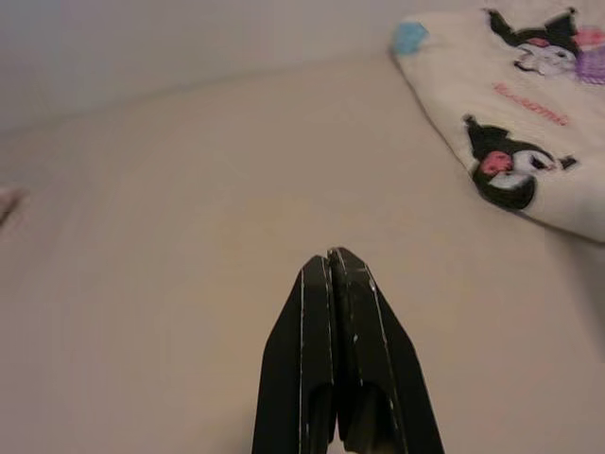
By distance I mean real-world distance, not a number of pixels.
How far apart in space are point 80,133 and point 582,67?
3.411 feet

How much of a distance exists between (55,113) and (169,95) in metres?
0.29

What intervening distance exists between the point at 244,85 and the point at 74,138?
0.40 meters

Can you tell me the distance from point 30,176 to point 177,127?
33.0 centimetres

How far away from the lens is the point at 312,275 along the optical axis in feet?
0.30

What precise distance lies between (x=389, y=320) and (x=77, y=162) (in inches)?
35.87

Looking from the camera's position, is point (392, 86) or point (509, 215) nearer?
point (509, 215)

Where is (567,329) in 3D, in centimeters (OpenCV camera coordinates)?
(29.1, 11.3, 43.2)

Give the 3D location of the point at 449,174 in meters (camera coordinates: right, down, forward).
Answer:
(0.229, -0.083, 0.616)

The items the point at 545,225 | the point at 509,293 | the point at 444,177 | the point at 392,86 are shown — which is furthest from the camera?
the point at 392,86

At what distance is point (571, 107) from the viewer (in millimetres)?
655

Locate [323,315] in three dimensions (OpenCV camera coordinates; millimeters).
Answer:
(4, 18, 79)

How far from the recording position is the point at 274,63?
0.91m

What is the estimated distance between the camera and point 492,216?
1.806 ft

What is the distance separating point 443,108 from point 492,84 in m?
0.11

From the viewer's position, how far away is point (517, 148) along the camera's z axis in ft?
1.81

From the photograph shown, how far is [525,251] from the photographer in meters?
0.51

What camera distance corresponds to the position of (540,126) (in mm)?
605

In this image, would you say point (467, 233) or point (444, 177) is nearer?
point (467, 233)

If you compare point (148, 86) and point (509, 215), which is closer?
point (509, 215)

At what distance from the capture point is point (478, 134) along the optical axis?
598 millimetres

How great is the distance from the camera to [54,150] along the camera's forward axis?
2.865 feet

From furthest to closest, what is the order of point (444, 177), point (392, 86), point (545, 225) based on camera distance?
point (392, 86)
point (444, 177)
point (545, 225)
